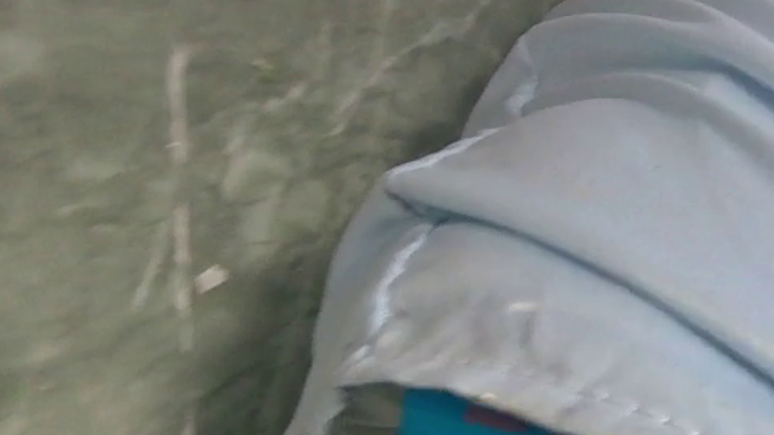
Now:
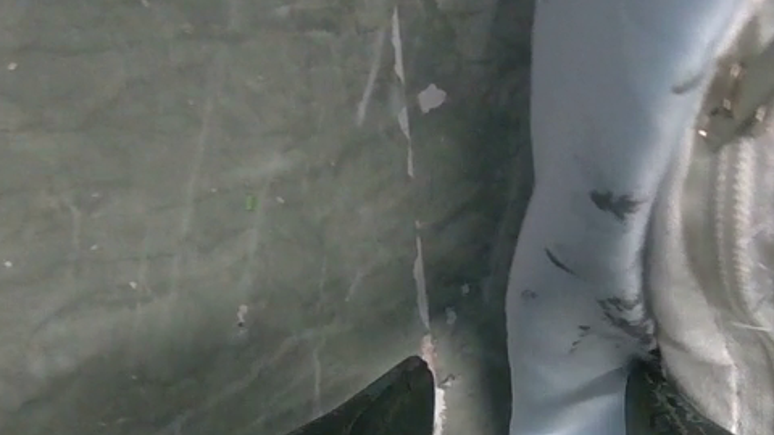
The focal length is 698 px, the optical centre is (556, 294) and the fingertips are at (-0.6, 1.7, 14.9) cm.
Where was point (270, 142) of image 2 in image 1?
[42, 332]
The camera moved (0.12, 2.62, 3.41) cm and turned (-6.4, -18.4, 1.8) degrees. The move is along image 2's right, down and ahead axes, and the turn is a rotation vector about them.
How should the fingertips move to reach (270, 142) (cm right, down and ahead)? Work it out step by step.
In image 1: (42, 332)
Lens distortion: small
Corrected for the turn = (42, 332) rotated by (6.4, 18.4, -1.8) degrees = (330, 264)
Parallax in y = 264 - 142 = 122 px
Pixels from centre = 264 - 294 = -30 px
Depth = (focal length * move down - pixels from centre * move ahead) / parallax = (698 * 2.62 - (-30) * 3.41) / 122 = (1828.76 - (-102.3)) / 122 = 1931.06 / 122 = 15.8 cm
Right of the camera = (x - centre x) * depth / focal length = (270 - 556) * 15.8 / 698 = -6.5 cm
Down from the camera = (y - centre y) * depth / focal length = (142 - 294) * 15.8 / 698 = -3.4 cm
From the fingertips = (right, down, depth) - fingertips = (-6.5, -3.4, 15.8) - (-0.6, 1.7, 14.9) = (-5.9, -5.1, 0.9) cm
Between the fingers? no
